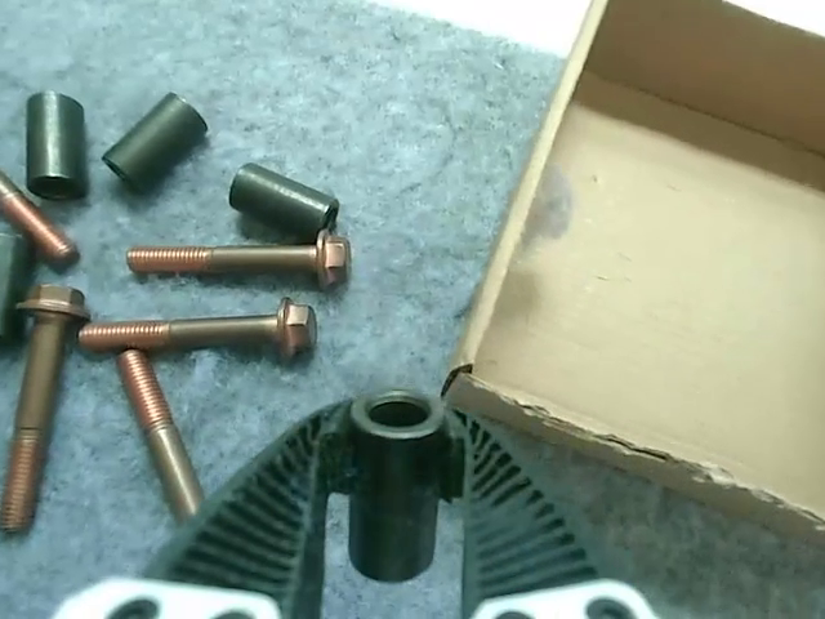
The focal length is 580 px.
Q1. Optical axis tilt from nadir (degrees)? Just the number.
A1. 19

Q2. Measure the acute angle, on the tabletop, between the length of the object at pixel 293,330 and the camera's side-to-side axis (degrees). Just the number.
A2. 2

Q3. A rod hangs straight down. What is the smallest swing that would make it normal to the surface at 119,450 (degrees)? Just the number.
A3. 0

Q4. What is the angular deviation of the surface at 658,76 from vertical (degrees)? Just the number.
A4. 2

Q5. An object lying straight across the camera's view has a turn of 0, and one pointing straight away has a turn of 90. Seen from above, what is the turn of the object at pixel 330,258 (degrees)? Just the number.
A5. 3

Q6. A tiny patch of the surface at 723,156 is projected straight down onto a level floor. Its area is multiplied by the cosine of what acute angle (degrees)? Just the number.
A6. 1

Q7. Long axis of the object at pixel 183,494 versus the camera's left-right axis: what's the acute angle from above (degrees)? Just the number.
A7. 62

